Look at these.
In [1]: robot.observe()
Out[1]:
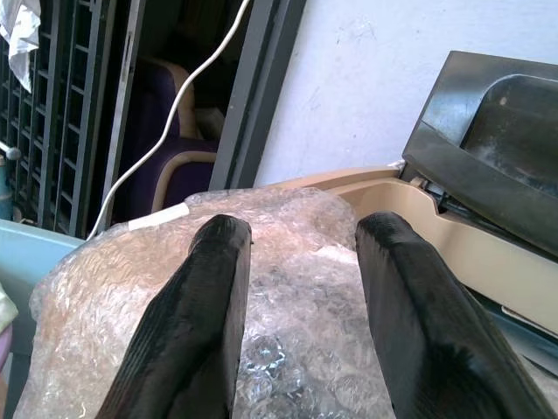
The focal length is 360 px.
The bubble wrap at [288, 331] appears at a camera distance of 123 millimeters.
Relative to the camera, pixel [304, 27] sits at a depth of 660 millimeters.
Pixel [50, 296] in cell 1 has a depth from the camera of 168 millimeters.
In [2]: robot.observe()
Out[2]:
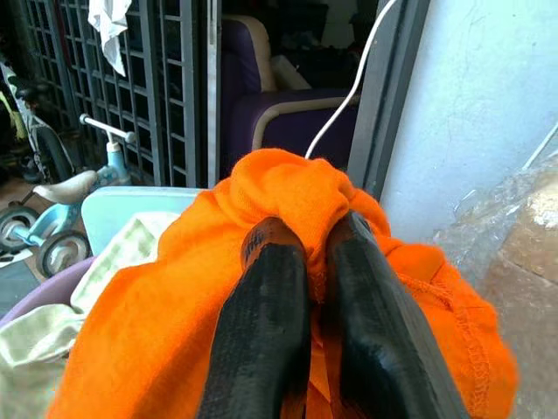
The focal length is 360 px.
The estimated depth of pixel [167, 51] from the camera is 1228 millimeters.
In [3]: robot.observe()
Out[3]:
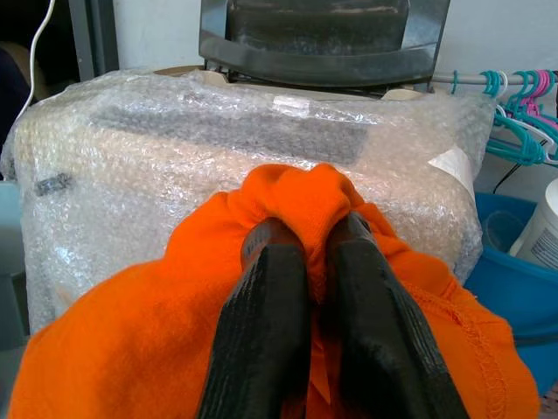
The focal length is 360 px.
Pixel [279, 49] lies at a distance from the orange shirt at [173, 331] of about 611 millimeters.
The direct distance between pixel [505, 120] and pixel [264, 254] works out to 567 millimeters.
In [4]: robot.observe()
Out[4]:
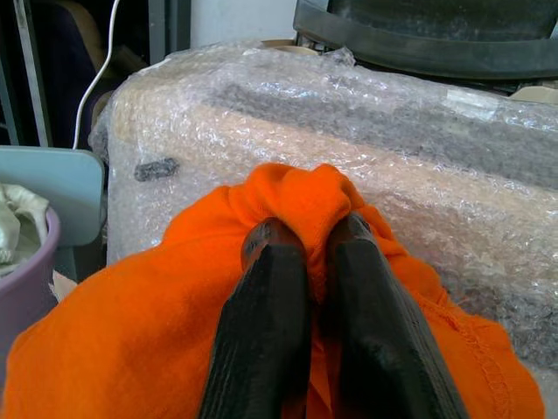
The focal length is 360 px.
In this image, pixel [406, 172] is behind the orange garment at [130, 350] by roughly 151 millimeters.
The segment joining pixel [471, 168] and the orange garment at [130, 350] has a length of 226 millimeters.
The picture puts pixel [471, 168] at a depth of 230 millimeters.
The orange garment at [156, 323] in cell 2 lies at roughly 96 millimeters from the camera.
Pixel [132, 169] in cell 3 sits 324 millimeters from the camera.
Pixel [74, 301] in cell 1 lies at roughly 159 millimeters from the camera.
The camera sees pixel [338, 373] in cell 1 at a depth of 113 millimeters.
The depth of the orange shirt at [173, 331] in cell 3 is 85 millimeters.
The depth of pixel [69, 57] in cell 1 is 1210 millimeters.
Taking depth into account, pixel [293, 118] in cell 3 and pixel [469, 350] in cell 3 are 259 millimeters apart.
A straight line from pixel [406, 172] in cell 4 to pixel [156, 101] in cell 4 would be 219 millimeters long.
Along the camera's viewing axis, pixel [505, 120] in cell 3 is 509 millimeters out.
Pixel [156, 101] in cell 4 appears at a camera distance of 310 millimeters.
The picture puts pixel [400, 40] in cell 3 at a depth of 546 millimeters.
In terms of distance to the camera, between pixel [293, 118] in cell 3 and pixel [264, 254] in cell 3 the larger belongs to pixel [293, 118] in cell 3.
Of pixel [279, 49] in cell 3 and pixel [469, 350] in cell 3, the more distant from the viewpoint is pixel [279, 49] in cell 3.
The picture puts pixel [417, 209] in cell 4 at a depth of 228 millimeters.
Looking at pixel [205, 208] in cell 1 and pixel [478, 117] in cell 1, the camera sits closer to pixel [205, 208] in cell 1.
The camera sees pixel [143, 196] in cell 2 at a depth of 515 millimeters.
